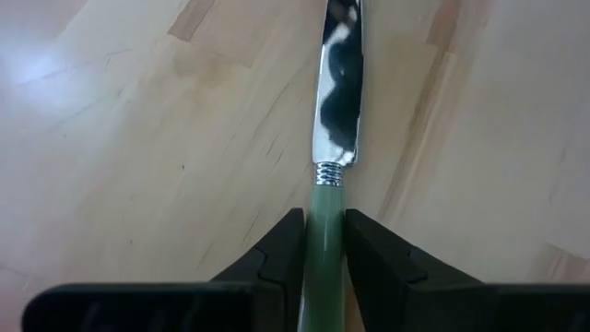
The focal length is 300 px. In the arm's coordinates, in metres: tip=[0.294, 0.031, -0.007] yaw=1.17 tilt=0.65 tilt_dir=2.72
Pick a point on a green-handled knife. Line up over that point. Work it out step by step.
Green-handled knife: at (324, 258)
Where the gripper would land: (325, 221)
Gap right in the image ≈ -0.002 m
Gap up in the image ≈ -0.013 m
Image right, in the arm's axes = (cos(yaw), sin(yaw)) = (cos(1.17), sin(1.17)) = (0.390, 0.921)
Image up, in the arm's axes = (-sin(yaw), cos(yaw)) = (-0.921, 0.390)
Move = gap right × image right + gap up × image up = -0.002 × (0.390, 0.921) + (-0.013) × (-0.921, 0.390) = (0.011, -0.007) m
Goal = tip + move = (0.294, 0.031) + (0.011, -0.007) = (0.305, 0.024) m
Distance to move = √(0.011² + (-0.007)²) = 0.013 m
Lined up before moving (within 0.02 m)? 0.013 < 0.02, so yes
